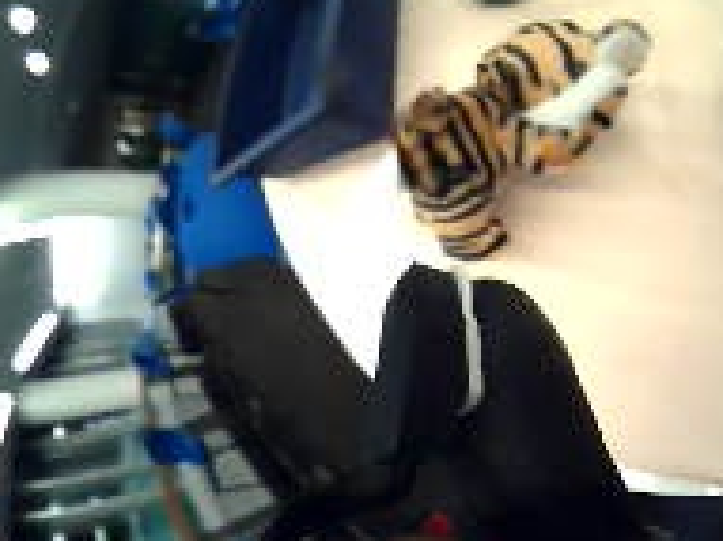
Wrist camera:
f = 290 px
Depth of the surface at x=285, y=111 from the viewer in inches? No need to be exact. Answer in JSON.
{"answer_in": 15}
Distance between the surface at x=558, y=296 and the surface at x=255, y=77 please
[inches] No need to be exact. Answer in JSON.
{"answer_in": 17}
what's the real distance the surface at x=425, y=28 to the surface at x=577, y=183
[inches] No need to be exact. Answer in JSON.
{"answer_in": 8}
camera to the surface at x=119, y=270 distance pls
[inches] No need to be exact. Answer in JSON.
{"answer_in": 153}
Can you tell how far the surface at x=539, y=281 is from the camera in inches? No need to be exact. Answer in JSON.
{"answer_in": 7}
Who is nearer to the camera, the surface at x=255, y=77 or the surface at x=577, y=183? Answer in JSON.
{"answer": "surface at x=577, y=183"}
